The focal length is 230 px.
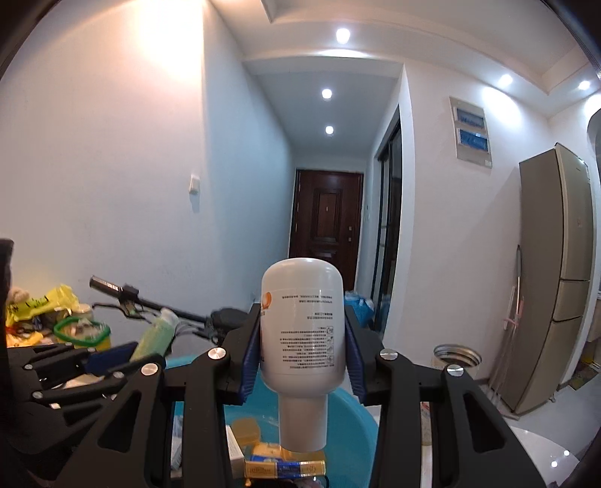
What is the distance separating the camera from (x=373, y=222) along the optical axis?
3075 millimetres

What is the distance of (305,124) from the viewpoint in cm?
270.8

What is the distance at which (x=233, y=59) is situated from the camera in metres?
1.214

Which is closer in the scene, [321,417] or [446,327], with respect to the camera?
[321,417]

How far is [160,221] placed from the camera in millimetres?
935

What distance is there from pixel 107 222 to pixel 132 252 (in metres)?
0.191

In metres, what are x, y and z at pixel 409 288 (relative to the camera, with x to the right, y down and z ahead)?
(0.672, 0.229, 1.283)

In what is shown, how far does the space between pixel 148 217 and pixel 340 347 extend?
1043 millimetres

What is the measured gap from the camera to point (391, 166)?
2241mm

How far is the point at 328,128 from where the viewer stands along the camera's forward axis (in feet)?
8.971

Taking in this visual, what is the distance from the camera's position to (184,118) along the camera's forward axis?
0.946 m

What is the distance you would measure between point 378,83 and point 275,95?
1.046 metres

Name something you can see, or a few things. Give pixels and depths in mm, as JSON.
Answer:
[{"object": "white bottle", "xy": [302, 330], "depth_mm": 81}]

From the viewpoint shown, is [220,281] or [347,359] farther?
[220,281]

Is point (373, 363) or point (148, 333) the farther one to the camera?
point (148, 333)

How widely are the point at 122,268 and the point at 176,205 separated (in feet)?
1.485

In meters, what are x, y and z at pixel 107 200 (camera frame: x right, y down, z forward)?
(-0.697, -0.184, 0.609)

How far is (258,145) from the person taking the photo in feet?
6.724
